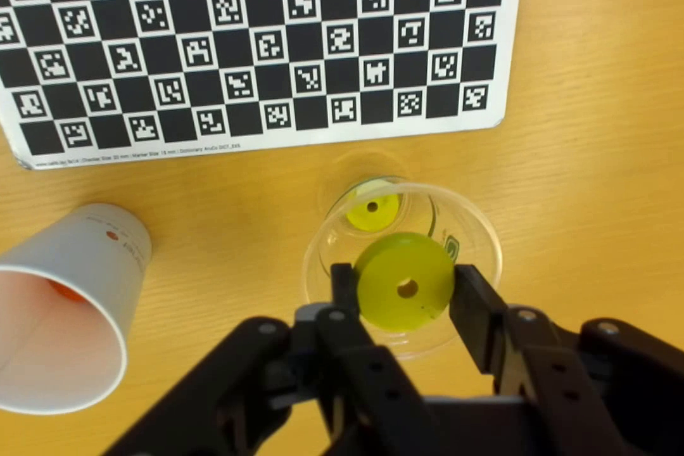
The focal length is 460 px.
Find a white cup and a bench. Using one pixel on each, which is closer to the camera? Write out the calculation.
White cup: pixel (103, 266), depth ≈ 23.7 cm
Bench: pixel (229, 253), depth ≈ 32.7 cm
Compare the depths: 23.7 < 32.7
Closer: white cup
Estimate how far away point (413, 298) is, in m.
0.167
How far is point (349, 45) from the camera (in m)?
0.263
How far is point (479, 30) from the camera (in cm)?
26.3
